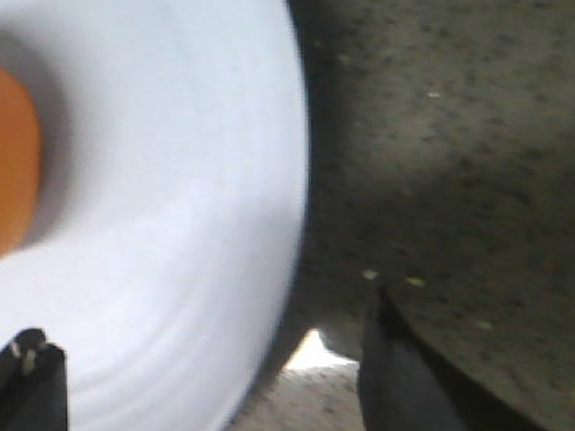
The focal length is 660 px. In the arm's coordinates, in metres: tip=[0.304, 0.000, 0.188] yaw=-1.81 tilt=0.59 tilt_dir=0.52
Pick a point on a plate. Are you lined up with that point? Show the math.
Plate: pixel (128, 0)
Going straight down, the gripper lands at: (324, 316)
Error right in the picture ≈ -0.055 m
Error up in the picture ≈ 0.096 m
Picture right, in the arm's axes = (cos(yaw), sin(yaw)) = (cos(-1.81), sin(-1.81)) = (-0.237, -0.972)
Picture up, in the arm's axes = (-sin(yaw), cos(yaw)) = (0.972, -0.237)
Move = error right · picture right + error up · picture up = -0.055 · (-0.237, -0.972) + 0.096 · (0.972, -0.237) = (0.106, 0.031) m
Target = tip + move = (0.304, 0.000) + (0.106, 0.031) = (0.410, 0.031) m
Distance to move = √(0.106² + 0.031²) = 0.110 m
Lined up (within 0.02 m)? 0.110 ≥ 0.02, so no
